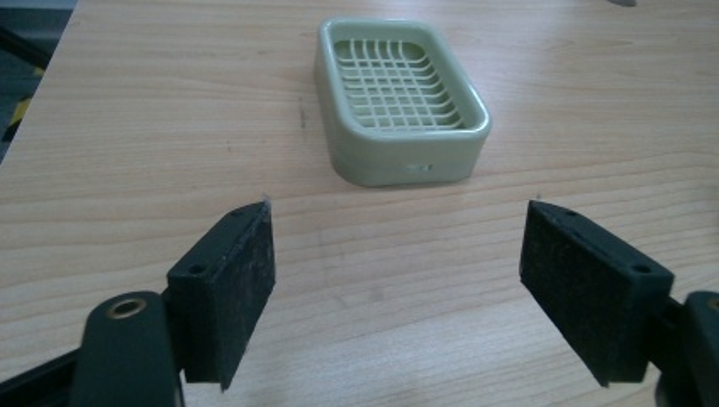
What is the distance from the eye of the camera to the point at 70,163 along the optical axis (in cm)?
18.3

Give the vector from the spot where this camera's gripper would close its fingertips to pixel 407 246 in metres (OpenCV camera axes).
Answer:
(0.014, 0.014, 0.067)

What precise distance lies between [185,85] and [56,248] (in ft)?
0.400

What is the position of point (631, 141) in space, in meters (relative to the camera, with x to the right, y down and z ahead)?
(0.194, -0.044, 0.261)

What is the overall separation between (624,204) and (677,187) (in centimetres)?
5.0

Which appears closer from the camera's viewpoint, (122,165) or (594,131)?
(122,165)

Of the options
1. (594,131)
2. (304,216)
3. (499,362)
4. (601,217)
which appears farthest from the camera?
(594,131)

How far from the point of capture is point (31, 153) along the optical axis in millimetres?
184

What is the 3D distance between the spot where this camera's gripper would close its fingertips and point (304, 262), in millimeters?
67

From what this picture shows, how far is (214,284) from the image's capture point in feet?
0.218

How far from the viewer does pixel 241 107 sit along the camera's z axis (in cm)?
22.5

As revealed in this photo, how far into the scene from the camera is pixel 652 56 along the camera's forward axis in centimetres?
35.2

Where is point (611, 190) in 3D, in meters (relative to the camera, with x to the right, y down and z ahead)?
(0.156, -0.008, 0.226)

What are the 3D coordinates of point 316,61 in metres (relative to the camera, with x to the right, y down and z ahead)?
(-0.028, -0.093, 0.240)

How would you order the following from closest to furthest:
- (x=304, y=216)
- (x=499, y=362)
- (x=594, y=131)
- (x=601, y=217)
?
1. (x=499, y=362)
2. (x=304, y=216)
3. (x=601, y=217)
4. (x=594, y=131)

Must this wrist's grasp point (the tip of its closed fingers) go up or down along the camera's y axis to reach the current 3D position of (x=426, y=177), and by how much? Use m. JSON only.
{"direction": "up", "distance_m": 0.022}

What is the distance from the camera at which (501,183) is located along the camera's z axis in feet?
0.708

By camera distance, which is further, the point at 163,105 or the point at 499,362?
the point at 163,105

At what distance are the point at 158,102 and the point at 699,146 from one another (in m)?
0.374

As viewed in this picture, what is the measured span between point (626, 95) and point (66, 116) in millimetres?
395

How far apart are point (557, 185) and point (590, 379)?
0.112 metres

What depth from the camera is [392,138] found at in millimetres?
177

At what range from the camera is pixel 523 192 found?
0.701 ft

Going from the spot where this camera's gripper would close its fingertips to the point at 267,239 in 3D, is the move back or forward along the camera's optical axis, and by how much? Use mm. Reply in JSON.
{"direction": "back", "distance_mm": 18}

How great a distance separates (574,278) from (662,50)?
0.418m

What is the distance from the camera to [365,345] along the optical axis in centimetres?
14.9

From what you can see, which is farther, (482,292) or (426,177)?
(426,177)
